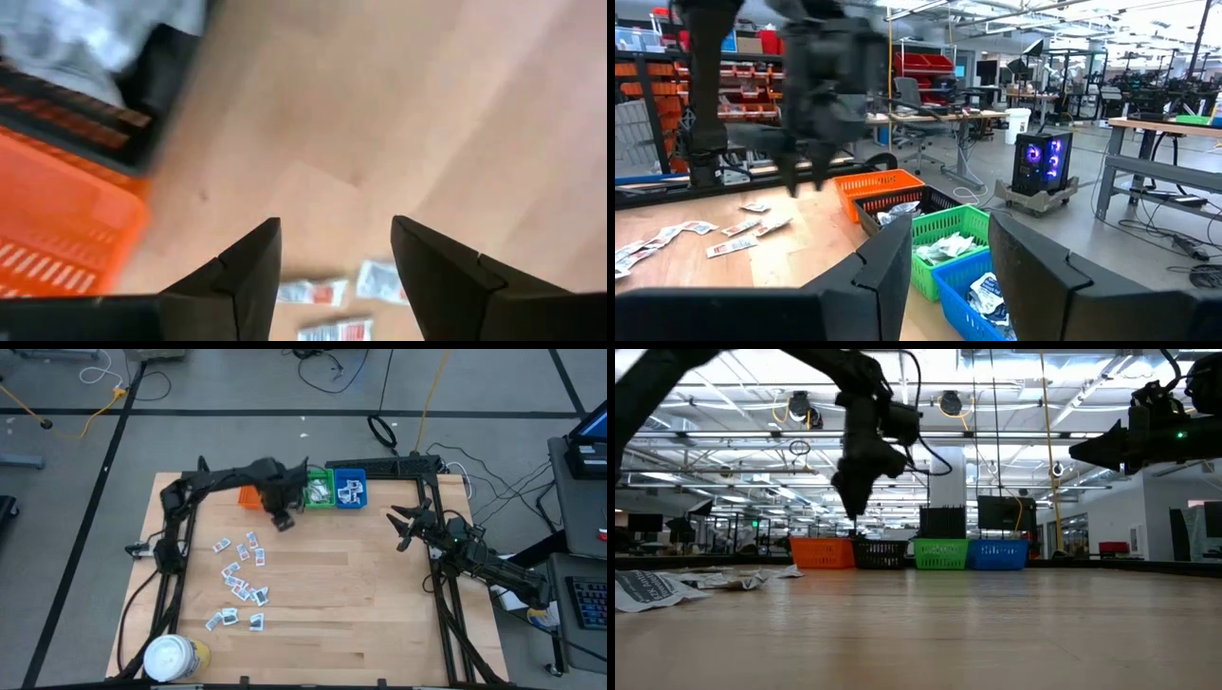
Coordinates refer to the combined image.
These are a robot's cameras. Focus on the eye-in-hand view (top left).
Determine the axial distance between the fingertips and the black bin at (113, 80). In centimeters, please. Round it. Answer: about 5 centimeters
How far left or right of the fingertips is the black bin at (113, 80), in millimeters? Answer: left by 101 millimeters
